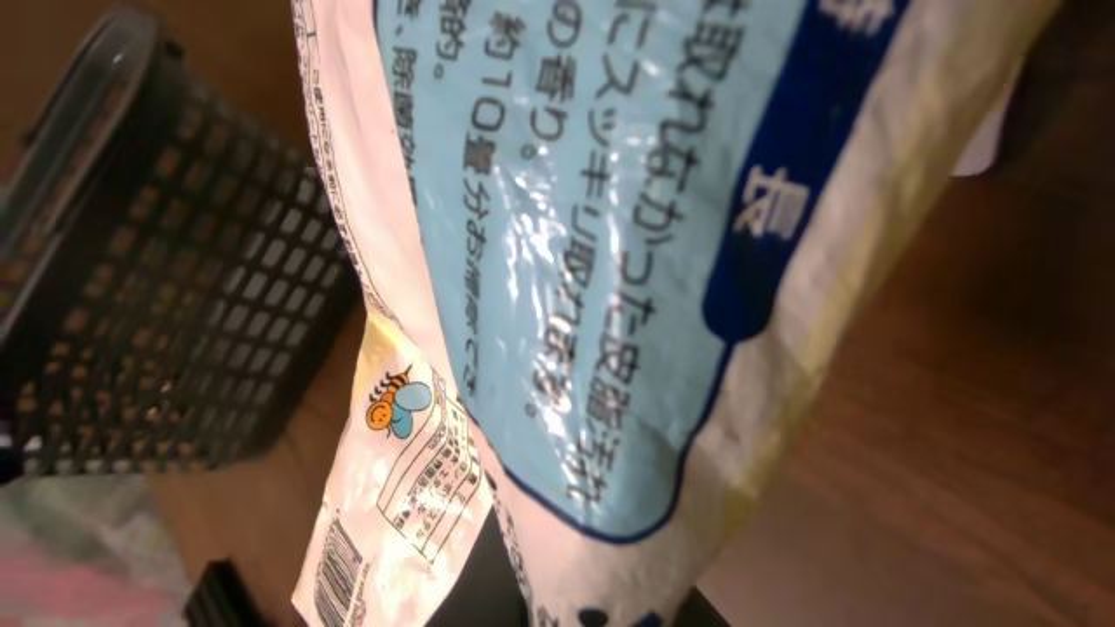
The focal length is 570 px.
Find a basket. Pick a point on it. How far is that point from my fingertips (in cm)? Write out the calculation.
Where the fingertips would meet: at (551, 518), depth ≈ 9.5 cm
Basket: at (180, 288), depth ≈ 48.6 cm
Ahead = object depth - fingertip depth = 48.6 - 9.5 = 39.1 cm
Right of the fingertips ≈ -32.2 cm
Down from the fingertips ≈ -5.5 cm
Total distance = √(ahead² + right² + down²) = √(39.1² + (-32.2)² + (-5.5)²) = 50.9 cm
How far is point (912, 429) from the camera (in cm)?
31.0
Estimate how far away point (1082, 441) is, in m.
0.270
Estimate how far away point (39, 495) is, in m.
0.806
